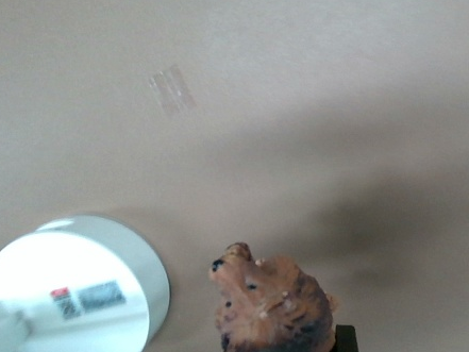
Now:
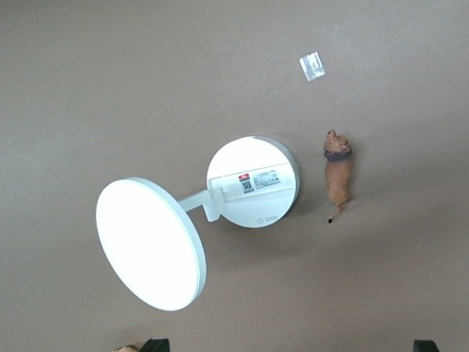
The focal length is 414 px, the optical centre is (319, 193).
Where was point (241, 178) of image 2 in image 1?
[56, 295]
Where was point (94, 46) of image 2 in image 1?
out of view
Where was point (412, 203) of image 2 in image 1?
[362, 324]
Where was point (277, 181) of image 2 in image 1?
[119, 300]
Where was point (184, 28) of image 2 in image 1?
out of view
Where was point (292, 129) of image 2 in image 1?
[148, 203]
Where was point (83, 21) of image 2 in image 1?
out of view
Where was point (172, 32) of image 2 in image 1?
out of view
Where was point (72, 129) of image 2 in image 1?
out of view
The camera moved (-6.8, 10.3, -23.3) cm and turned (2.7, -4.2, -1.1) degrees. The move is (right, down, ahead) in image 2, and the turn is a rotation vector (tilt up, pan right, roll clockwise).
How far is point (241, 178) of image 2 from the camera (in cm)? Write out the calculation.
In image 1: (56, 295)
Lens distortion: small
With the camera's turn undone = (56, 295) rotated by (-2.7, 4.2, 1.1) degrees = (92, 306)
Parallax in x = 92 - 241 = -149 px
Pixels from centre = 92 - 319 = -227 px
Depth = (focal length * move right - pixels from centre * move ahead) / parallax = (414 * (-6.8) - (-227) * (-23.3)) / (-149) = (-2815.2 - 5289.1) / (-149) = -8104.3 / (-149) = 54.4 cm
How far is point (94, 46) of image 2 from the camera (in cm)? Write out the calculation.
In image 1: out of view, so can't triangulate
Estimated depth: about 54.3 cm
